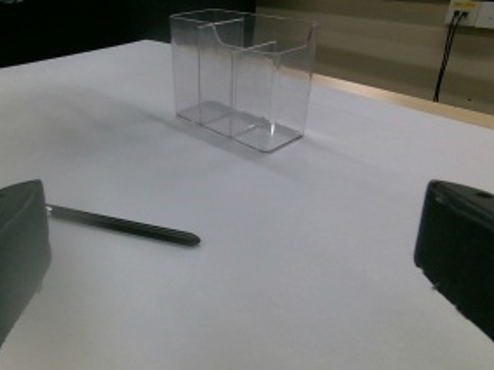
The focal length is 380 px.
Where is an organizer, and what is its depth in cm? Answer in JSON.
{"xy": [244, 52], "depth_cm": 30.0}
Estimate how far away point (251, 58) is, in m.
0.30
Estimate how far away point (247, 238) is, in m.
0.23
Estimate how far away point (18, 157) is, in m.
0.33
